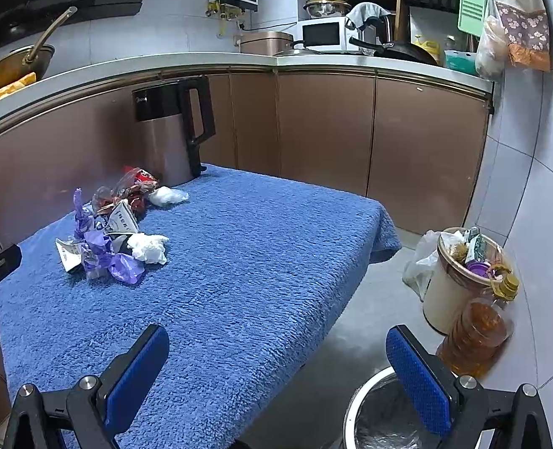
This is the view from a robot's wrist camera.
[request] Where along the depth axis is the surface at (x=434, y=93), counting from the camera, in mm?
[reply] roughly 728 mm
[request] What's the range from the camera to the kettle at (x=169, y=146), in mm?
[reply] roughly 513 mm
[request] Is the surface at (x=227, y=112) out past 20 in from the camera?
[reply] yes
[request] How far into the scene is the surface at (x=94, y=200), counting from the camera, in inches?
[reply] roughly 14.3 in
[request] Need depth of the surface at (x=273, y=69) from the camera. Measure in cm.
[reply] roughly 101.3 cm
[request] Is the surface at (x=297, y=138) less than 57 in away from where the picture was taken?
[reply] yes
